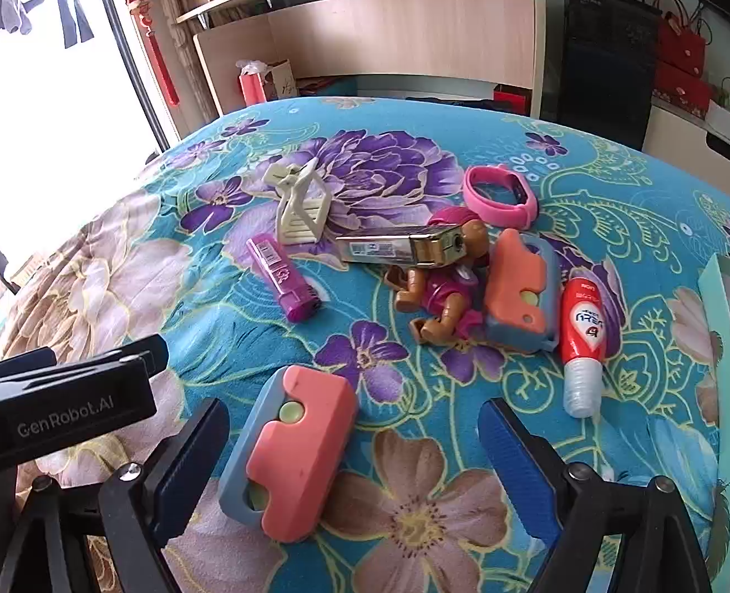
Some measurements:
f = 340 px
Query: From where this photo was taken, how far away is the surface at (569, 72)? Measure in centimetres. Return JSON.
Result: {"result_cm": 79.0}
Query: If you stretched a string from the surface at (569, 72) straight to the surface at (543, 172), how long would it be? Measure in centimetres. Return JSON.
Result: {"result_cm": 99.1}
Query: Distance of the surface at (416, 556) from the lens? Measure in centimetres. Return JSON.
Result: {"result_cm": 10.0}
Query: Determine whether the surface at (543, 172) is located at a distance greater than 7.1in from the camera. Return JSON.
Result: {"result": true}
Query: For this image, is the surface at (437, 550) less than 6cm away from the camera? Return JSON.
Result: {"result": false}
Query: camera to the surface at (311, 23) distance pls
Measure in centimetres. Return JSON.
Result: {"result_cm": 116.1}
